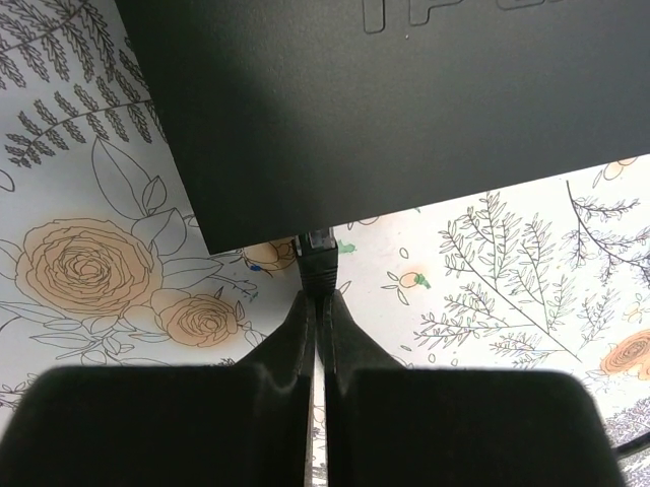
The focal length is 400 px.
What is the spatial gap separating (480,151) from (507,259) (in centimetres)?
8.4

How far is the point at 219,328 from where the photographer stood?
151mm

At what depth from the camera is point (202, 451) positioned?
0.030 metres

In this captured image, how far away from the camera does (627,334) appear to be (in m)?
0.225

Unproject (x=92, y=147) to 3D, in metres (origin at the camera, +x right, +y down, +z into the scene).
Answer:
(-0.061, -0.026, 0.104)

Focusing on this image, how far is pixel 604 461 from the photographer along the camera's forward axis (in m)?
0.030

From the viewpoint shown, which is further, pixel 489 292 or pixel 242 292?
pixel 489 292

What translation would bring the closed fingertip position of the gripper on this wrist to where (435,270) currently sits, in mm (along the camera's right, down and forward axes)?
(45, -10, 10)

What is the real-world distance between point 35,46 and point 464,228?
13.8 cm

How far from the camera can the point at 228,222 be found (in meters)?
0.098

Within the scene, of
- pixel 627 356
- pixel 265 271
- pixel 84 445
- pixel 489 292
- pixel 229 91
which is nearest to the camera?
pixel 84 445

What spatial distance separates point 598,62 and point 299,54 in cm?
6.6

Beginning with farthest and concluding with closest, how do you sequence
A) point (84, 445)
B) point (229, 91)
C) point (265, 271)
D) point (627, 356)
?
point (627, 356) → point (265, 271) → point (229, 91) → point (84, 445)

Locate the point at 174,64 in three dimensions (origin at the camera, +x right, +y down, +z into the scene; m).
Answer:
(-0.029, -0.035, 0.076)

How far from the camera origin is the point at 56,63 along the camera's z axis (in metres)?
0.091

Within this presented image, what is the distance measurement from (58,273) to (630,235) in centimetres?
22.4

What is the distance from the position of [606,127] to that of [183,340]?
14.9 centimetres

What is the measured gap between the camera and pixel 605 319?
21.1 centimetres

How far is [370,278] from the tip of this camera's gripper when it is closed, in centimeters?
2.0

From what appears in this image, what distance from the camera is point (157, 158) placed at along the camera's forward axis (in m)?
0.109

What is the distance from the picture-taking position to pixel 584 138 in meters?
0.097

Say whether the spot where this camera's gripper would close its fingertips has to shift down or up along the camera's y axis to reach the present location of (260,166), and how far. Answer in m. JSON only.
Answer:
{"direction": "up", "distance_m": 0.038}

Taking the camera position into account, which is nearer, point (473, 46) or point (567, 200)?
point (473, 46)

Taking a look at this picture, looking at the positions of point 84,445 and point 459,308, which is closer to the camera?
point 84,445

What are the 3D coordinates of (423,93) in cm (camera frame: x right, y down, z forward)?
(2.1, -3.3, 8.6)

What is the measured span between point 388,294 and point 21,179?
0.126 meters

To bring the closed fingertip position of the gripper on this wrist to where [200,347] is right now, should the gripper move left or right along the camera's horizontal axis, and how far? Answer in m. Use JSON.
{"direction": "left", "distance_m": 0.047}
